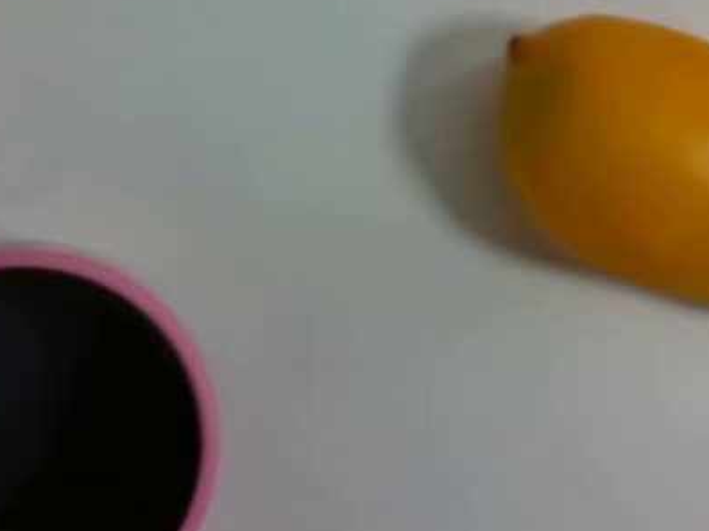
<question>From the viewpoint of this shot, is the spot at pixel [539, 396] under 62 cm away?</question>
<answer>yes</answer>
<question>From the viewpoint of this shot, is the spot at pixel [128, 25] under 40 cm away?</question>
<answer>yes</answer>
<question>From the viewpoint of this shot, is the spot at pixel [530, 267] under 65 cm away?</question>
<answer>yes</answer>
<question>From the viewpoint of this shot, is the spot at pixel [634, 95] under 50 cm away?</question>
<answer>yes</answer>
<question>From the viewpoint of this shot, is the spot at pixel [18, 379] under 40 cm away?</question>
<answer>yes</answer>
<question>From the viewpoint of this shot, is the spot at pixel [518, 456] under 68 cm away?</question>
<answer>yes</answer>
